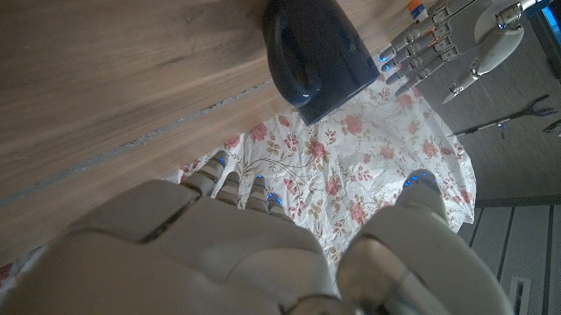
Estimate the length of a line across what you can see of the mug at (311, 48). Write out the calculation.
Real size ≈ 7.7 cm
Edge pixels: (271, 75), (351, 22)
Apparent size = √((351 − 271)² + (75 − 22)²) = 96 px
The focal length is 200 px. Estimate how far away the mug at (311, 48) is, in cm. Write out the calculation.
Depth = focal length × real size / apparent size = 200 × 7.7 / 96 = 16.0 cm
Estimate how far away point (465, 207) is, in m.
0.896
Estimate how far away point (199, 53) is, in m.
0.178
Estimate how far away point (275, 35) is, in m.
0.154
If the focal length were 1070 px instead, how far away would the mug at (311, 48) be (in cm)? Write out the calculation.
Depth = focal length × real size / apparent size = 1070 × 7.7 / 96 = 85.8 cm
